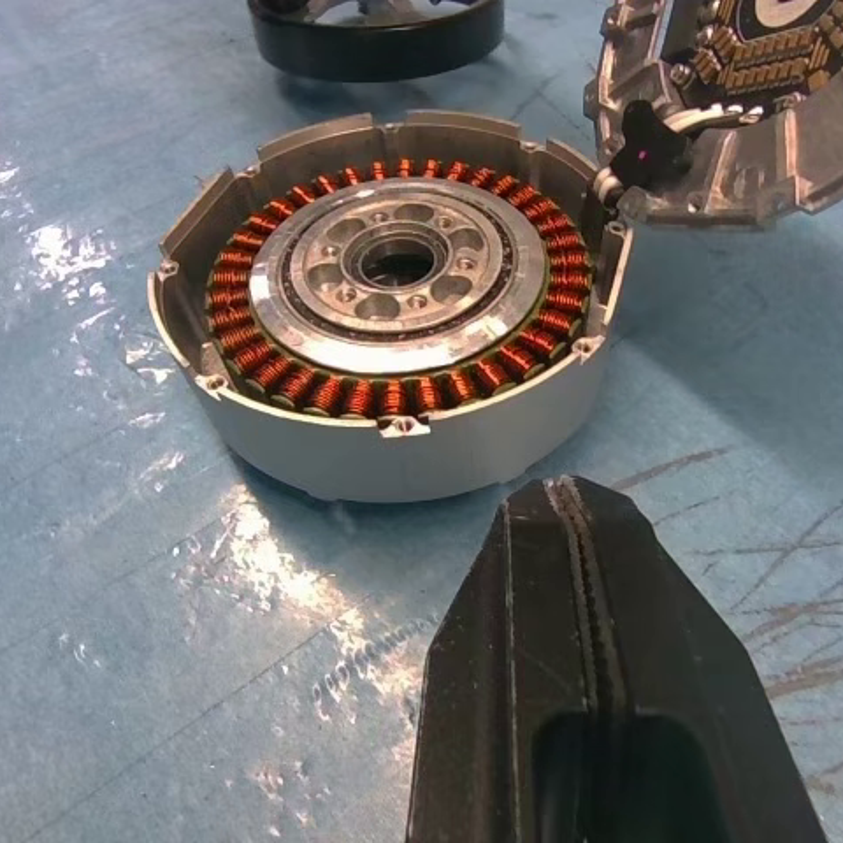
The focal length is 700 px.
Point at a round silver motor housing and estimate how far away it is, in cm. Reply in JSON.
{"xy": [450, 452], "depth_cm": 12.1}
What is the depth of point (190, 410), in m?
0.16
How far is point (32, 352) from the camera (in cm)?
17.0
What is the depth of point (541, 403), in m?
0.12
